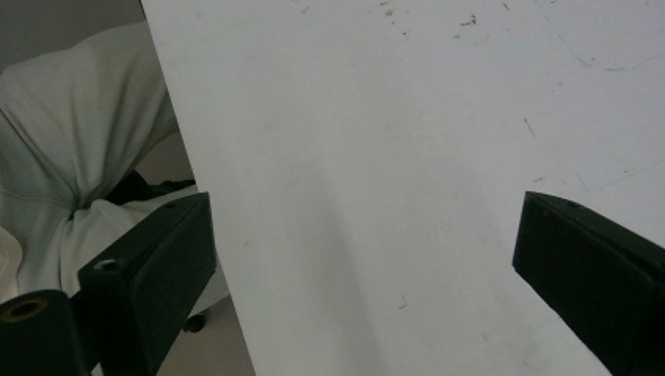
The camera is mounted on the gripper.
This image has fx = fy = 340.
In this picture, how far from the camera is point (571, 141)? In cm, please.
Somewhere near 24.4 centimeters.
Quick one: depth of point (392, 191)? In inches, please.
The camera is 9.3 inches from point (392, 191).
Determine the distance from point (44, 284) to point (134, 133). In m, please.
That's roughly 0.203 meters.
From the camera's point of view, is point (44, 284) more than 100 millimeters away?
Yes.
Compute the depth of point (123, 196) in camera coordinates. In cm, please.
Around 47.2 centimeters.
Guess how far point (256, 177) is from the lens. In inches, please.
Around 9.4 inches.
